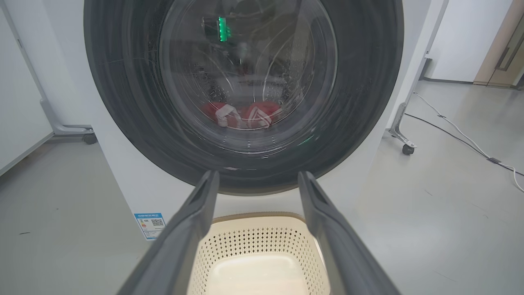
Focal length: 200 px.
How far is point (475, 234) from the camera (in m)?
0.639
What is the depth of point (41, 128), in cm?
87.6
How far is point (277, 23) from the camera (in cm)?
33.5
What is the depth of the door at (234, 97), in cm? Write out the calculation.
Real size ~ 44.5 cm
Edges: (101, 97), (388, 97)
Apparent size = 388 - 101 = 287 px
Distance from the camera = focal length * real size / apparent size = 200 * 44.5 / 287 = 31.0 cm
